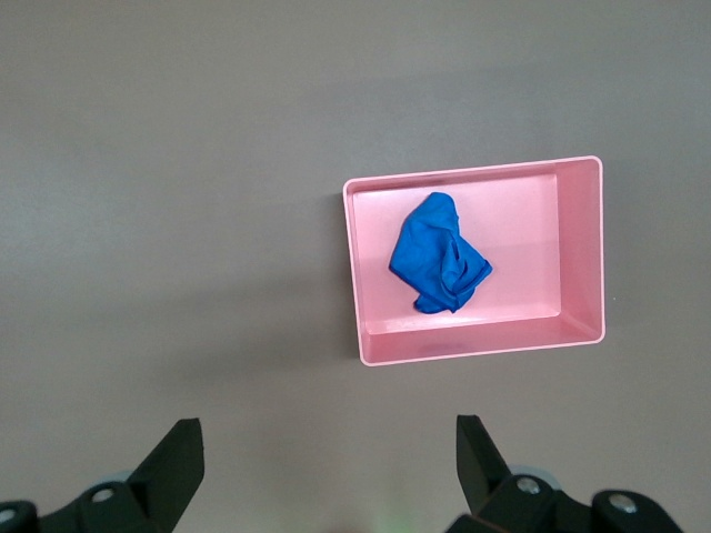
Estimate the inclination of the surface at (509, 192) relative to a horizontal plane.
1°
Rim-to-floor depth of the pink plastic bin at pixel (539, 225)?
0.085 m
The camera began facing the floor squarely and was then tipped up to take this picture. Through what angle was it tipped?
8°
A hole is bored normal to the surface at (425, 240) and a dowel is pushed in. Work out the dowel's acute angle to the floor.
76°
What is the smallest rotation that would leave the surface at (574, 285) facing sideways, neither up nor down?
6°
